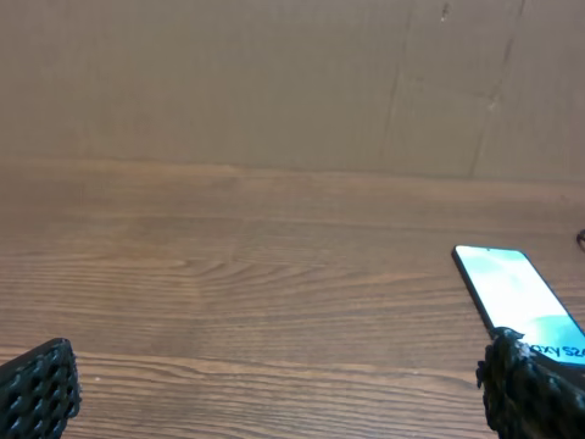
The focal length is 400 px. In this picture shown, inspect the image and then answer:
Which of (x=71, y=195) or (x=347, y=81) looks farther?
(x=347, y=81)

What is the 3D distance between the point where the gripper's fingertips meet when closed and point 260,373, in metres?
0.212

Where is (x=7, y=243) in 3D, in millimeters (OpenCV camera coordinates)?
(-302, 25, 399)

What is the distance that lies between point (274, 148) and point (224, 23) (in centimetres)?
18.6

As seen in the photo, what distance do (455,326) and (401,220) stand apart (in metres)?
0.182

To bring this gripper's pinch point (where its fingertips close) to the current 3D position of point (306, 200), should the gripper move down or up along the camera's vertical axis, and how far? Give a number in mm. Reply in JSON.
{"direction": "up", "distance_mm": 59}

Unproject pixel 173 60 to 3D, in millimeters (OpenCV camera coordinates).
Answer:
(-167, -223, 544)

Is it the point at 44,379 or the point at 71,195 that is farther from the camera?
the point at 71,195

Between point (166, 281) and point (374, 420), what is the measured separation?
0.217 m

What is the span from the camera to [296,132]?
598mm

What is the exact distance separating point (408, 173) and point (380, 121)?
0.323 ft

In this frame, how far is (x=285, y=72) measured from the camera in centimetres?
55.7

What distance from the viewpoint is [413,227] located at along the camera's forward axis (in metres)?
0.490

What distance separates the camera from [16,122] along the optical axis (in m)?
0.579

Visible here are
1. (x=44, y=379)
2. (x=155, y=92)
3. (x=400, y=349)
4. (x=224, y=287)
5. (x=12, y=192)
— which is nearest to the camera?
(x=44, y=379)

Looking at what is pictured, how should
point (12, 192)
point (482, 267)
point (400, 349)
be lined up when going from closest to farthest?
point (400, 349)
point (482, 267)
point (12, 192)

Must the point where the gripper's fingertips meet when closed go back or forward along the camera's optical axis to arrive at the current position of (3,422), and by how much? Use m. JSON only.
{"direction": "back", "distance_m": 0.031}

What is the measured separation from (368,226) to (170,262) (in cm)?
23.6

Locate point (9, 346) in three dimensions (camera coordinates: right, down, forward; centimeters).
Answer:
(-21.7, 9.8, 28.9)

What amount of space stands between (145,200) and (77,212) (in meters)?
0.082

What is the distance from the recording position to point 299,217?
0.490m

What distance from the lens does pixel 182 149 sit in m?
0.605

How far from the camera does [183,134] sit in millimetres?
595

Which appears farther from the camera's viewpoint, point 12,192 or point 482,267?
point 12,192

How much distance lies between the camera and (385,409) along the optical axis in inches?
10.81

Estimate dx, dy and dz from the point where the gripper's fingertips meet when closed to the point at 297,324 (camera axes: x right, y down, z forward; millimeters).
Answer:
(11, 55, 241)

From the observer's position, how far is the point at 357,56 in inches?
21.67
